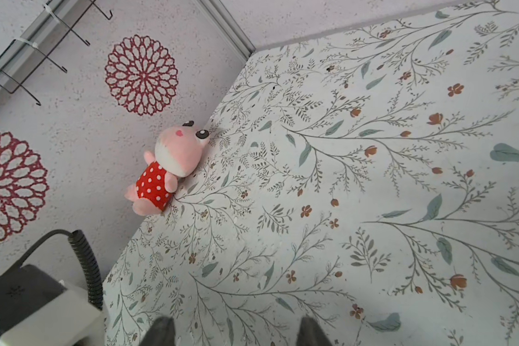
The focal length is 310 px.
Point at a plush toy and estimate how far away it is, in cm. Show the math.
Position in the image: (180, 145)
Edges: (133, 209), (194, 128)
Size in the image = sqrt((194 - 133)^2 + (209 - 128)^2) = 101 px
Physical size ≈ 19.0 cm
Depth = focal length * physical size / size in the image = 310 * 19.0 / 101 = 58.3 cm
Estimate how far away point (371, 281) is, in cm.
30.0
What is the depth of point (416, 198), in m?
0.315
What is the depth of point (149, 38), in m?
0.730
